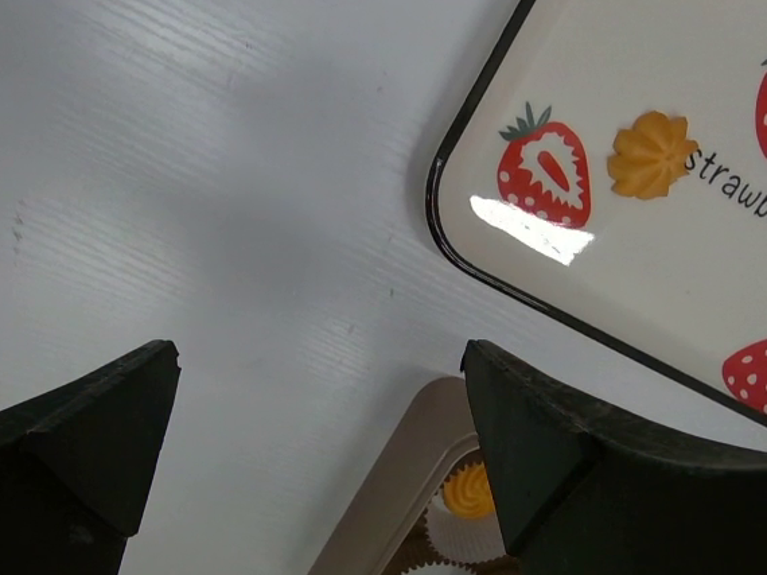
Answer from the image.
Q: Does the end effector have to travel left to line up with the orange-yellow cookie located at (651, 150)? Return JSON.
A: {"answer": false}
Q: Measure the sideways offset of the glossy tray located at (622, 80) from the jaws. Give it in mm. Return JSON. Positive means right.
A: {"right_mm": 141}
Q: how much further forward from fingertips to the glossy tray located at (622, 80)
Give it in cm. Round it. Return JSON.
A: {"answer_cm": 15}
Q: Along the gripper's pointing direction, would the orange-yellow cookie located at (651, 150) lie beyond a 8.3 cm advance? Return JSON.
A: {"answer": true}
